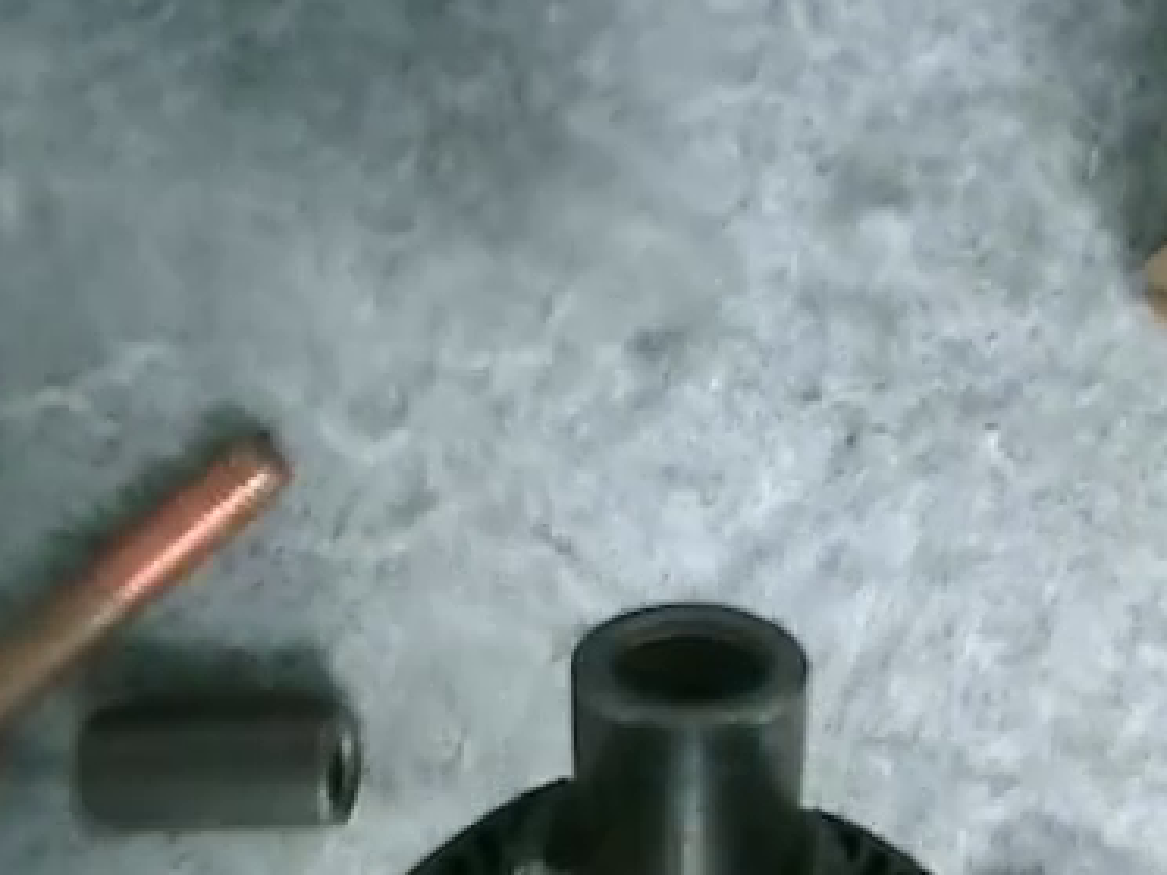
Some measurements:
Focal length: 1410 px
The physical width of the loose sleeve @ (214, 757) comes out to 2.1 centimeters.
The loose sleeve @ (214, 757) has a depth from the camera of 18.9 centimeters.
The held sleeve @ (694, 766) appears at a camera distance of 10.6 centimeters.
